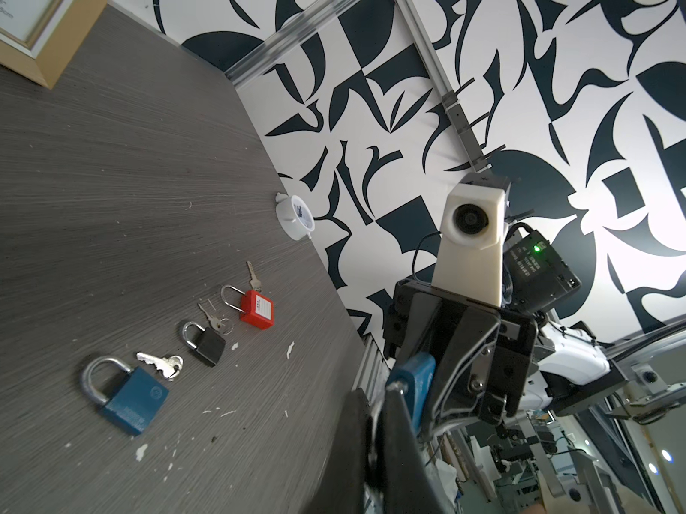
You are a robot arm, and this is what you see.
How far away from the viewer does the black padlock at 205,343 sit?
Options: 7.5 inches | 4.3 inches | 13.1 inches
13.1 inches
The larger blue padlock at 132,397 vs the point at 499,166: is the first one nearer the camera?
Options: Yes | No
Yes
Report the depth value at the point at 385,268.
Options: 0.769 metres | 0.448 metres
0.769 metres
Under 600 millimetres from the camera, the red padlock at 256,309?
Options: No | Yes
Yes
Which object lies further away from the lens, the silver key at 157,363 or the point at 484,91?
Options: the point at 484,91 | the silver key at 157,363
the point at 484,91
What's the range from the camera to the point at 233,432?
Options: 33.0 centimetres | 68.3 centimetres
33.0 centimetres
